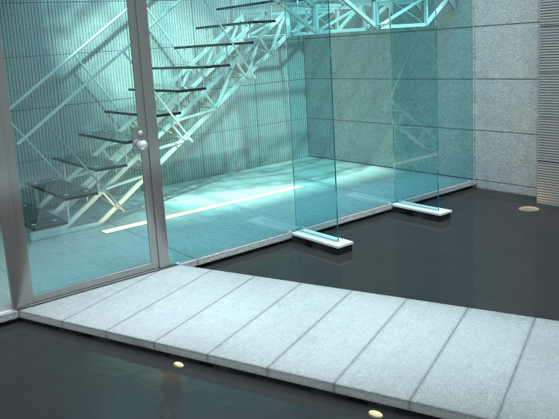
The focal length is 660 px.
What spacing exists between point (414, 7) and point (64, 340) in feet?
9.86

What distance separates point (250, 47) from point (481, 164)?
2409 mm

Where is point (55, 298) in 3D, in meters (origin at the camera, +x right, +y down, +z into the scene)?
(-1.12, 0.45, 3.28)

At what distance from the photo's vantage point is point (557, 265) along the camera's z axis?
358cm

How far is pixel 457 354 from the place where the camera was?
2549mm

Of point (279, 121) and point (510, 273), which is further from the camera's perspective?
point (279, 121)

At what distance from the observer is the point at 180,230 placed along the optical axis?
145 inches

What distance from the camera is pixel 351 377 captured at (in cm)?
241

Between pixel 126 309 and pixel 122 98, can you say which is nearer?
pixel 126 309

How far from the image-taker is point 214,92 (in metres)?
3.68

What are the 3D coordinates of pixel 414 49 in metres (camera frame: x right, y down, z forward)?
(0.91, -1.08, 4.39)

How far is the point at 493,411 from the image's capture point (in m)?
2.17

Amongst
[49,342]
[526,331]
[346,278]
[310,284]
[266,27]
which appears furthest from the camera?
[266,27]

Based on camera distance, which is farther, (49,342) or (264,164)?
(264,164)

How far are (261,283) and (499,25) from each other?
2.93m

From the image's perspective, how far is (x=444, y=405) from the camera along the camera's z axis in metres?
2.22

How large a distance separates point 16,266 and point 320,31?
2.06 meters

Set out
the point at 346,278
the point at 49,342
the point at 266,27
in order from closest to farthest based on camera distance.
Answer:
the point at 49,342, the point at 346,278, the point at 266,27

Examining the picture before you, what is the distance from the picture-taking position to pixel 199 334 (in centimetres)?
280

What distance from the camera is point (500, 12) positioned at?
16.0 ft

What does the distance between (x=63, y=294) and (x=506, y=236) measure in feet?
8.56

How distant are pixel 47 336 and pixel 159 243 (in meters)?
0.83

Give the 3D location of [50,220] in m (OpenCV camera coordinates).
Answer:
(-1.13, 0.06, 3.20)
